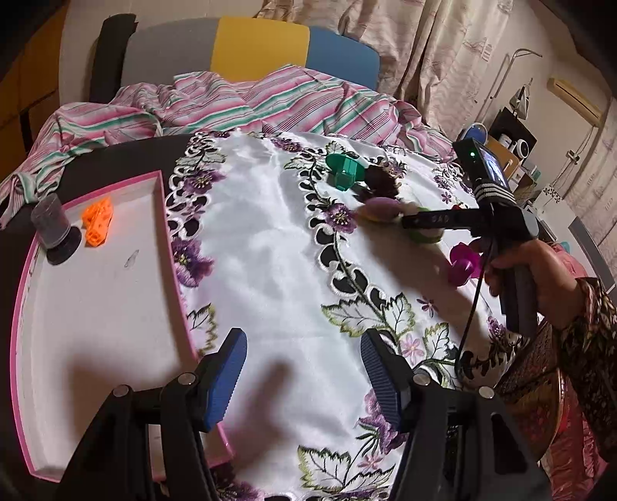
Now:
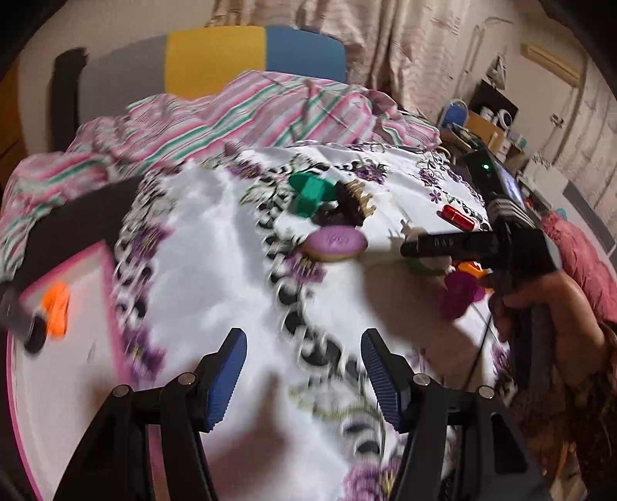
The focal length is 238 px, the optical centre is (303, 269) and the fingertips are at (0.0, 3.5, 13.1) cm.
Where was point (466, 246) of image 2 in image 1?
[458, 220]
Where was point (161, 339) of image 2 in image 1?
[210, 252]
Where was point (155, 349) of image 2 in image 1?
[203, 259]
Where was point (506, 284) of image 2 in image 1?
[493, 251]
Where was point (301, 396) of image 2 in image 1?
[332, 315]
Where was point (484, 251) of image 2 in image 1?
[472, 224]
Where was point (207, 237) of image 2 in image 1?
[256, 186]
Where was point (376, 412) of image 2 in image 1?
[395, 337]
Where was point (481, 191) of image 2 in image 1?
[470, 179]
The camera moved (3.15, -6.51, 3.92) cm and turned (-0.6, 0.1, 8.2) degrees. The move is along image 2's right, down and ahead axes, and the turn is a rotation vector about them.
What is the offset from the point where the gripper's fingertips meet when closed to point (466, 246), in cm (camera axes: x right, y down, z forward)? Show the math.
Same point in image 1: (458, 220)
Lens distortion: too large to triangulate
Depth by eye ≈ 15.1 cm
Right of the camera ≈ 12.6 cm
Down from the camera ≈ -1.8 cm
From the fingertips = (right, down, depth) − fingertips = (12.6, -1.8, 15.1) − (0.0, 3.5, 13.1) = (12.6, -5.3, 2.0) cm
Would closing now pinch that exact spot? no
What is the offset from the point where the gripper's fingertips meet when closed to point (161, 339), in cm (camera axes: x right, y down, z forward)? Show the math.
Same point in image 1: (210, 252)
Lens distortion: too large to triangulate
Depth by eye ≈ 16.9 cm
Right of the camera ≈ -12.0 cm
Down from the camera ≈ 5.9 cm
From the fingertips = (right, down, depth) − fingertips = (-12.0, 5.9, 16.9) − (0.0, 3.5, 13.1) = (-12.0, 2.4, 3.8) cm
Would closing now pinch that exact spot? no
